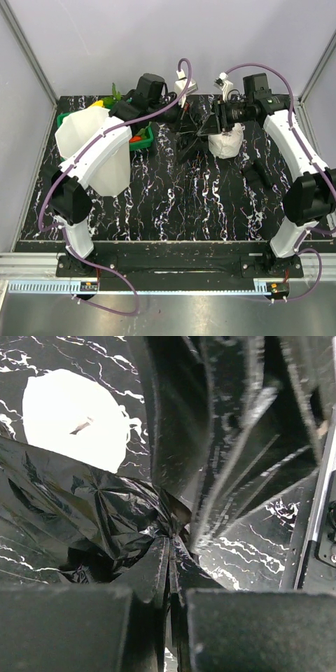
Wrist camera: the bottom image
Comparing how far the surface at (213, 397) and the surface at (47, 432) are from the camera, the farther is the surface at (47, 432).
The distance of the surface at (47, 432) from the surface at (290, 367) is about 302 mm.
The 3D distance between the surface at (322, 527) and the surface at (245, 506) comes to 449 mm.
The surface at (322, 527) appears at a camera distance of 516 mm.
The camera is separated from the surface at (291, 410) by 105 mm.
